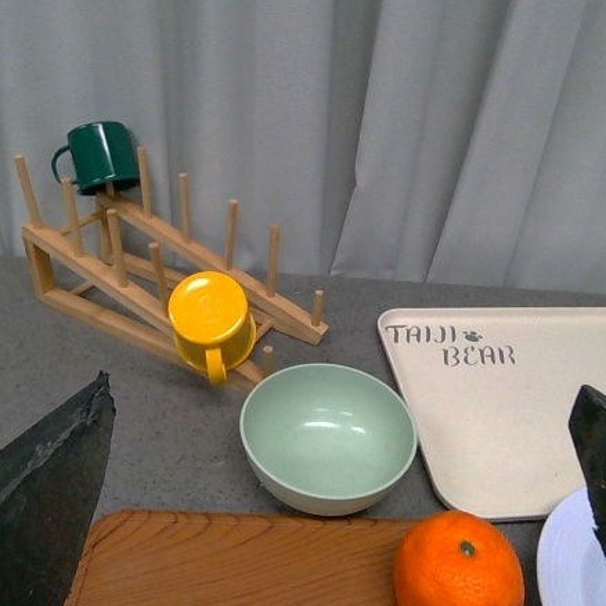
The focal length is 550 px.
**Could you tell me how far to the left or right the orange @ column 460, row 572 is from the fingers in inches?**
3.4 inches right

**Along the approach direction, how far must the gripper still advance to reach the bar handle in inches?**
not visible

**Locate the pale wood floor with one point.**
can't see any pale wood floor

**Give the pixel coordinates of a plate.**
column 562, row 580

